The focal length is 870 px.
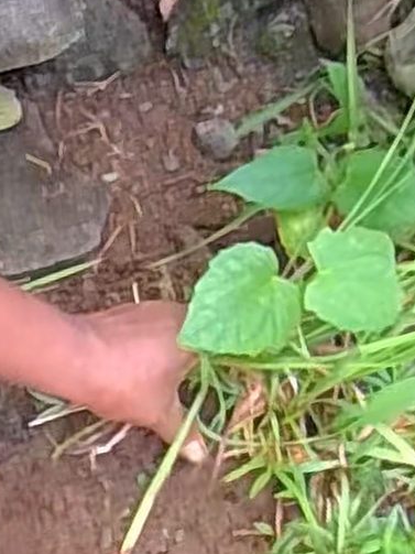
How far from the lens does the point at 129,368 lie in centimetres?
50.9

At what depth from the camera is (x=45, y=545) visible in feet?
1.829

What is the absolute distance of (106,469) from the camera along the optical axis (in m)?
0.590

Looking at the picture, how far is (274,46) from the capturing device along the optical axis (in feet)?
2.357

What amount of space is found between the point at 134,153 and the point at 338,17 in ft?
0.649

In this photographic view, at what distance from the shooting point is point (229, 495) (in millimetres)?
598

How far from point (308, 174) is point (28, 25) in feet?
0.743

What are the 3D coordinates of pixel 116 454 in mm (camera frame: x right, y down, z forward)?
(-63, 121, 595)

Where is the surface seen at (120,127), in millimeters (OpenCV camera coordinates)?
(-69, -118, 679)

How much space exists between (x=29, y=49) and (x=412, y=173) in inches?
10.88

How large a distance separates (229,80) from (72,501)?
0.354 m

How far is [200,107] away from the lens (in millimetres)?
698

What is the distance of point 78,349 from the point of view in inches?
18.77

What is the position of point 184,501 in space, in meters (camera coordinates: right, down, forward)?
(-0.016, 0.152, 0.592)

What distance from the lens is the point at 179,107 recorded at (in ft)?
2.282

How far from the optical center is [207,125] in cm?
69.2
